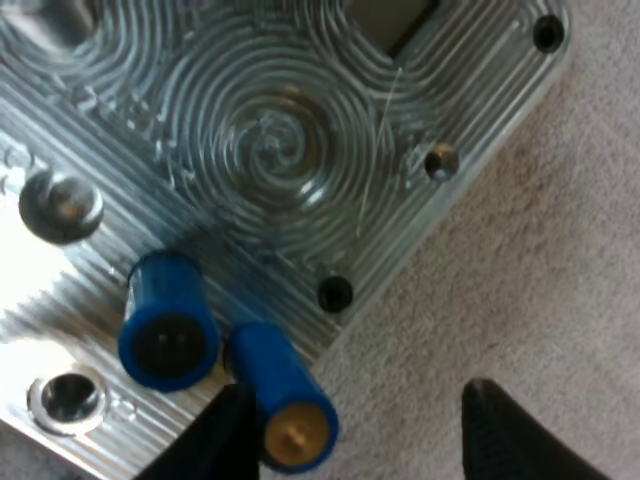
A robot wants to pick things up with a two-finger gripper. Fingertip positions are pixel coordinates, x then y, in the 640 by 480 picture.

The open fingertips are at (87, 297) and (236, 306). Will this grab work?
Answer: Yes

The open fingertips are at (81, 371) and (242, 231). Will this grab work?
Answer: Yes

